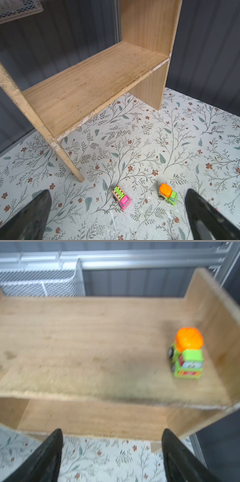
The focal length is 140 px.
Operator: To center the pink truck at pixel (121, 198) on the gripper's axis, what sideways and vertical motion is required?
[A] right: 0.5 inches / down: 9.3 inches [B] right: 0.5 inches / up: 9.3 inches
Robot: A
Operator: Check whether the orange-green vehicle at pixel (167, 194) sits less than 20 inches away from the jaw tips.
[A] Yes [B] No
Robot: A
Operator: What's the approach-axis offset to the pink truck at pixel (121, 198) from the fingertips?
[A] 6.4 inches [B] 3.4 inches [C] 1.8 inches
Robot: A
